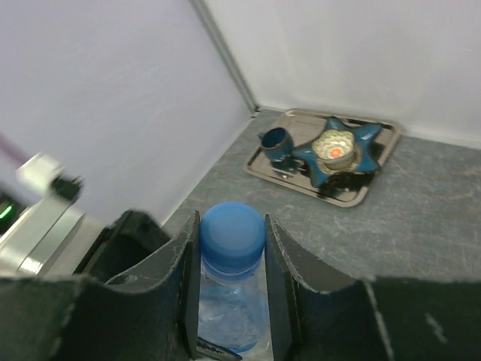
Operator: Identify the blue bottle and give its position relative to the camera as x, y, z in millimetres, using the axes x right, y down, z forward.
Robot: -2, 29, 123
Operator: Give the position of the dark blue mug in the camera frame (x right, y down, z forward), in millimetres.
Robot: 101, -104, 799
